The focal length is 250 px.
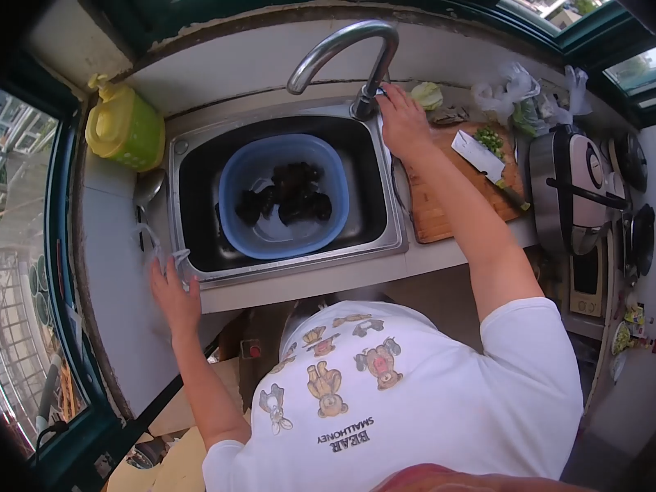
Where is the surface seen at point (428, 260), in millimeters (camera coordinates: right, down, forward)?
(223, 31, 532)

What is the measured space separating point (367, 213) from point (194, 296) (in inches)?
18.99

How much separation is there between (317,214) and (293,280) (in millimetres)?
234

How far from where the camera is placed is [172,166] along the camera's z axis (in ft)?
1.651

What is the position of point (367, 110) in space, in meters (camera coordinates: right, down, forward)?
(0.084, -0.308, 0.511)

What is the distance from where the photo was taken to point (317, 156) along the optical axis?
0.662m

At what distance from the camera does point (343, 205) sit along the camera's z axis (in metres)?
0.599

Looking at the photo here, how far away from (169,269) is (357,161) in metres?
0.556

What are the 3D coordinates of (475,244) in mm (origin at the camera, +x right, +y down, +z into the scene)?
(211, -3, 318)

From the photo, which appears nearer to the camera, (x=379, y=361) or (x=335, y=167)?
(x=379, y=361)

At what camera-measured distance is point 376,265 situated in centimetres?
53.2

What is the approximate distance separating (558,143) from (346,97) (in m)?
0.558

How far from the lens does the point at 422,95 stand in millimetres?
481

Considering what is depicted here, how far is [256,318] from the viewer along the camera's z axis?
4.016 ft

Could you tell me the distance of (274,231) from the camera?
681mm

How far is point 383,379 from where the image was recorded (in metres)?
0.229

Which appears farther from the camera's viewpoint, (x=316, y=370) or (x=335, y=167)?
(x=335, y=167)

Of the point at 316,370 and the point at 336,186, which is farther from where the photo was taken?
the point at 336,186

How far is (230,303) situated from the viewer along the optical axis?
502 mm

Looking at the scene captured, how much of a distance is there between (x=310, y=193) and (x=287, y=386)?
537 millimetres

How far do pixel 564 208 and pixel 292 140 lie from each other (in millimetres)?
728
